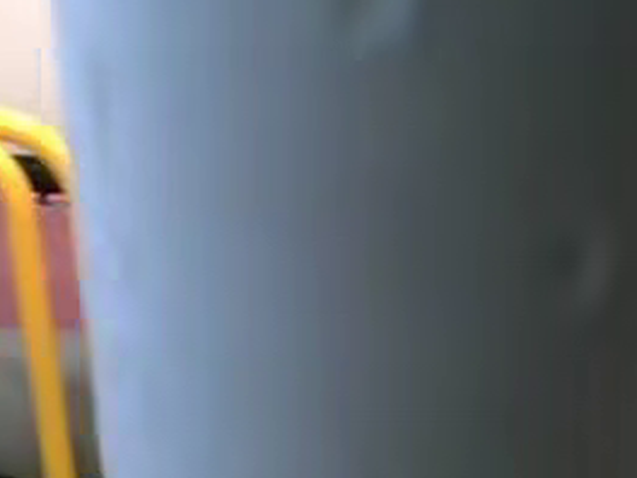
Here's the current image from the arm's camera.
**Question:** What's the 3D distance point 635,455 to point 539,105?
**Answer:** 1.0 inches

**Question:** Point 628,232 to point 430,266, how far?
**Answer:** 0.5 inches

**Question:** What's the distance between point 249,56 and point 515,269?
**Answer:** 0.9 inches

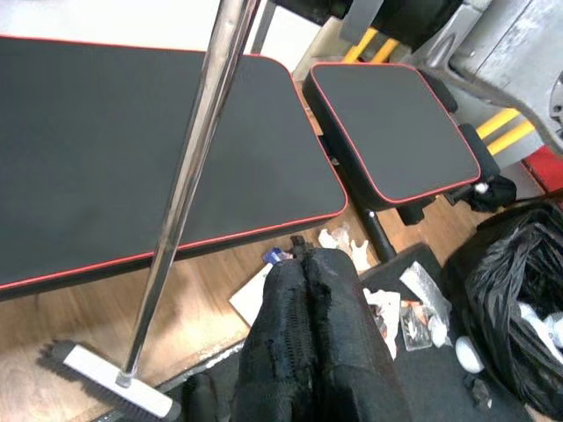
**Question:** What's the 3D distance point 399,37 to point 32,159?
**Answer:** 12.2 inches

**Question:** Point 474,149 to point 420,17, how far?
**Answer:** 23.3 inches

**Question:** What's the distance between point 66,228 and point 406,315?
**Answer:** 34.4 inches

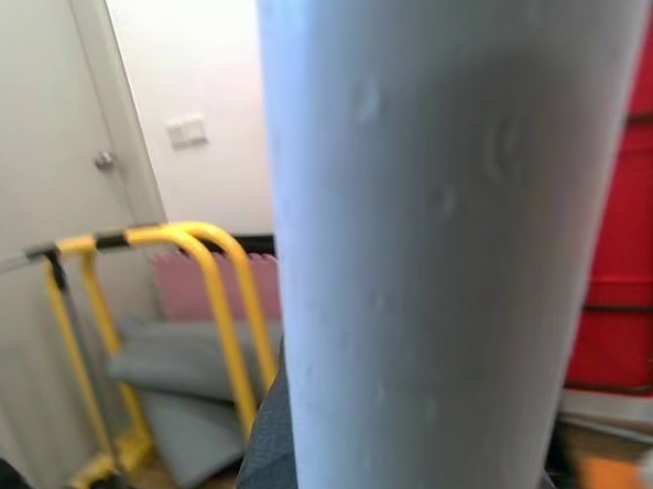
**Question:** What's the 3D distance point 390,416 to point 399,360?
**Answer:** 0.3 inches

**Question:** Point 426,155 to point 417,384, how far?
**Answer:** 1.1 inches

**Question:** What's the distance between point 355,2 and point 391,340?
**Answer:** 1.4 inches

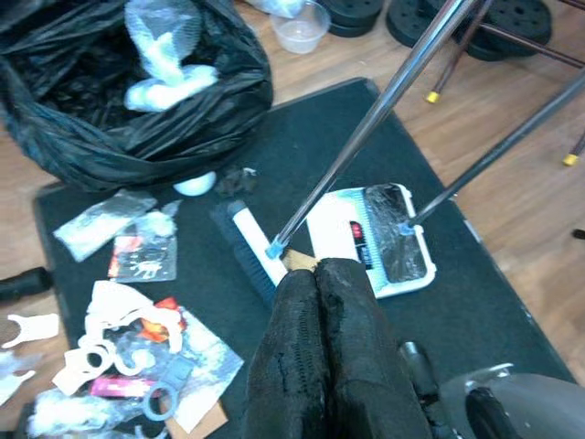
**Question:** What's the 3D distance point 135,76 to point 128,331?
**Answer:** 20.1 inches

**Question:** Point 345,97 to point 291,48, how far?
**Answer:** 8.2 inches

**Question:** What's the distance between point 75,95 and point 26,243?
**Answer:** 12.5 inches

